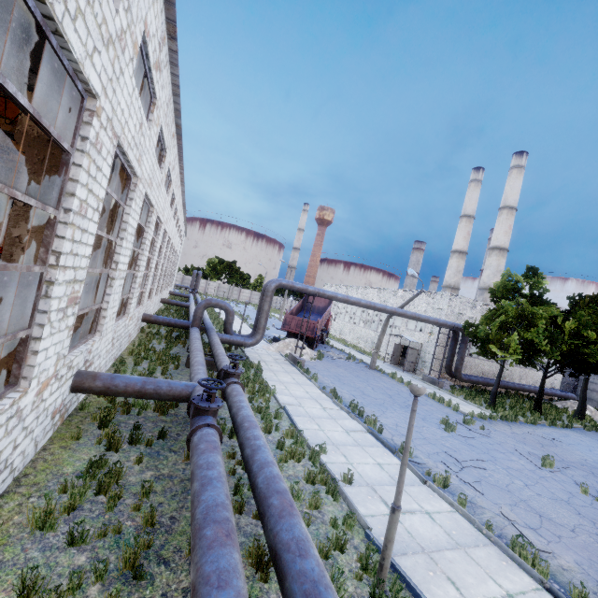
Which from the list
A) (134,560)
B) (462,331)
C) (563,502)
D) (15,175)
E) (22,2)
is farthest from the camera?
(15,175)

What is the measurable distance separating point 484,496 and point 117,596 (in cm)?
931

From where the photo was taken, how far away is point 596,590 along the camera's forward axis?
19.8 feet

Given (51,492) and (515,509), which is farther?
(515,509)

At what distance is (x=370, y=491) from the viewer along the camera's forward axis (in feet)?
25.1

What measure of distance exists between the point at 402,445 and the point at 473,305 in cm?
2182

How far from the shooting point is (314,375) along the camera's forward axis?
60.7ft

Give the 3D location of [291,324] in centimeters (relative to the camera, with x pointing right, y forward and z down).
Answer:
(-69, 2612, 225)

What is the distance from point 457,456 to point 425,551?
6077 millimetres

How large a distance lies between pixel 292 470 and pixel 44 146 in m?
8.87

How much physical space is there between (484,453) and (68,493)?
13.7m

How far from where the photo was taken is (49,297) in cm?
518

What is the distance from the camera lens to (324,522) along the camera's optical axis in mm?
6152

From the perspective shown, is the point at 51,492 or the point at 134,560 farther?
the point at 51,492

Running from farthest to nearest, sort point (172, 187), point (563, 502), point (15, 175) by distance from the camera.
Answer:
point (15, 175) → point (172, 187) → point (563, 502)

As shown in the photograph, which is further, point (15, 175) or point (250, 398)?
point (15, 175)

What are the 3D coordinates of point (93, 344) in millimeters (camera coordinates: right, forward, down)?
(-5991, 8734, 1324)

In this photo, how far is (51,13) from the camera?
3.46 meters

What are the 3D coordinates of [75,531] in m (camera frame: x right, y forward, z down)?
(-3.52, 4.71, 3.66)

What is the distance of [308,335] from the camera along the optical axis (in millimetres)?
25578

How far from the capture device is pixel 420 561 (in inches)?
226

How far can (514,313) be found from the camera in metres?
19.8

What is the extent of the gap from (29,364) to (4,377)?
41.1 inches
